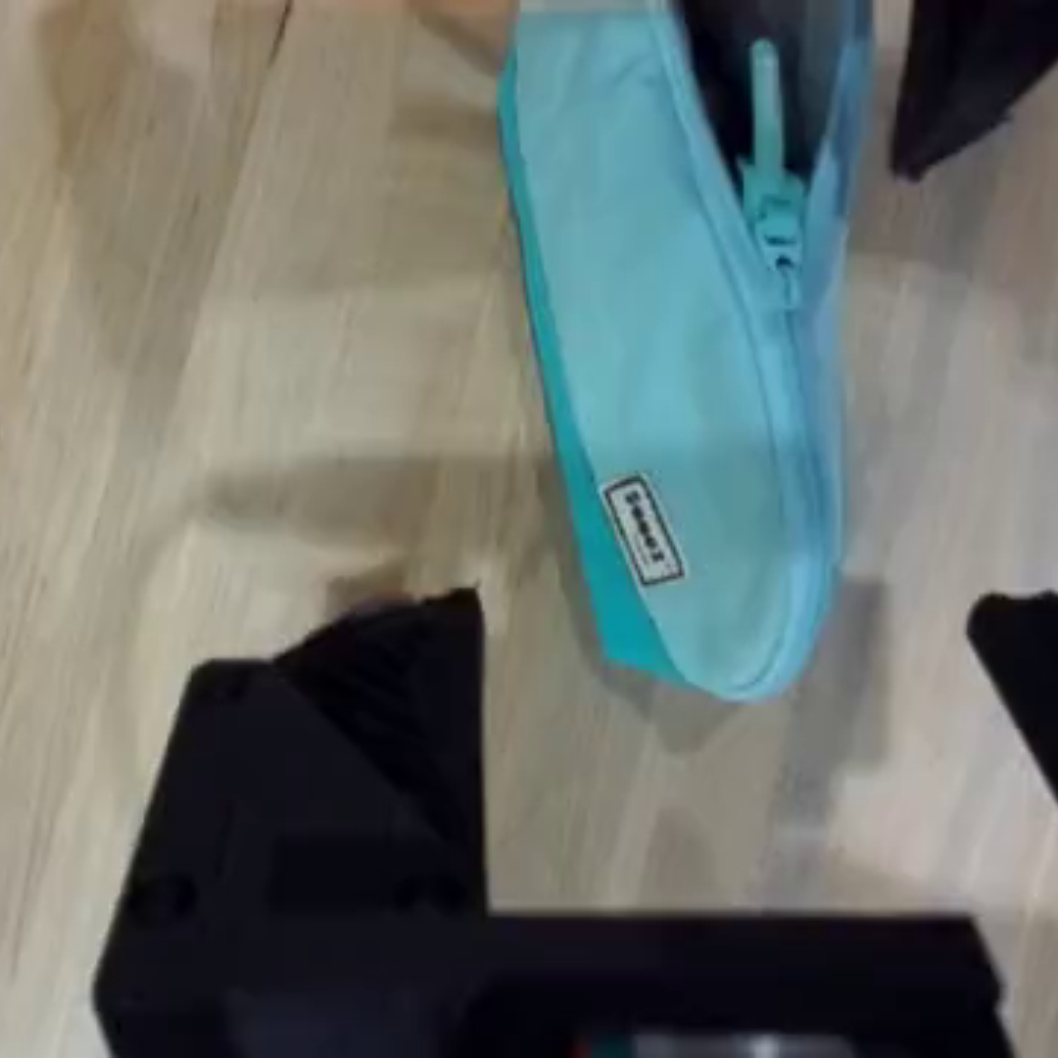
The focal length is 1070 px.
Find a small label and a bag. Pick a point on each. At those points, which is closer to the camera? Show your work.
Small label: pixel (630, 498), depth ≈ 31.7 cm
Bag: pixel (683, 107), depth ≈ 27.4 cm
Compare the depths: 27.4 < 31.7
Closer: bag
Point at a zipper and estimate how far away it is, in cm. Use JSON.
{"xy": [768, 180], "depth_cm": 27.5}
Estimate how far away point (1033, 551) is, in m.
0.362
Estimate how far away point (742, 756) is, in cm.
35.9
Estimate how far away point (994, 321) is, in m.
0.365
